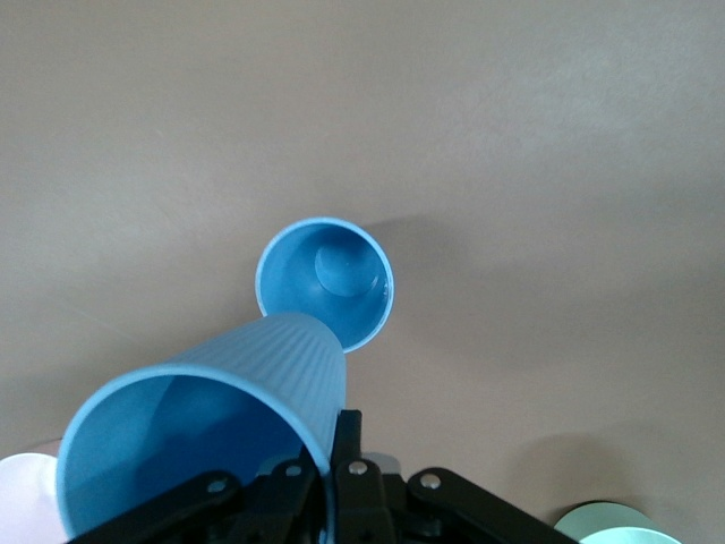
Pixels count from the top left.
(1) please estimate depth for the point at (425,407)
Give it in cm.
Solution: 37.6
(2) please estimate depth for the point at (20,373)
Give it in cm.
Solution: 41.2
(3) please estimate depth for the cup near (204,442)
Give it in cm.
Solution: 18.2
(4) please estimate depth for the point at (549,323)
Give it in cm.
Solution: 35.3
